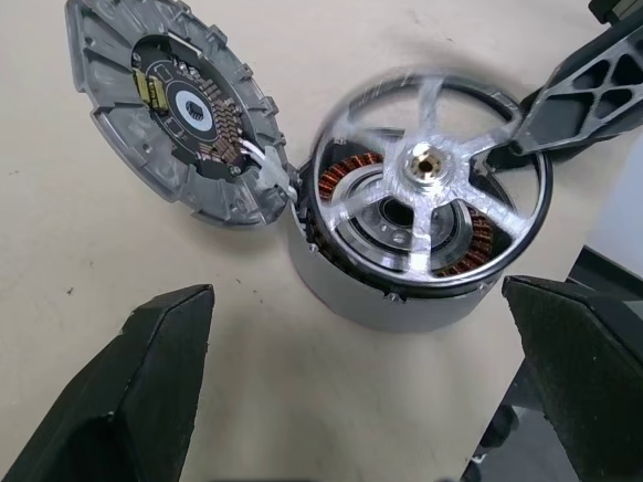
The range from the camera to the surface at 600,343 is 0.072 metres.
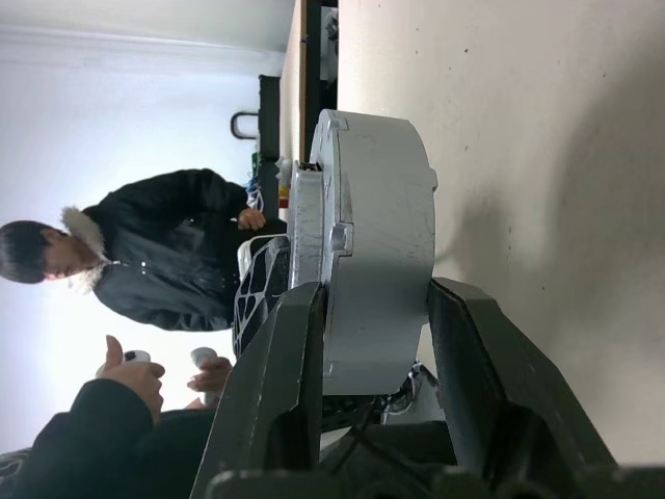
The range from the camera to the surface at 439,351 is 0.089 metres.
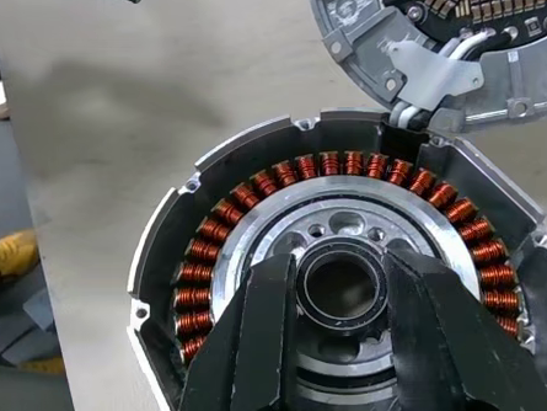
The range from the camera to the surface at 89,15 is 0.212 metres.
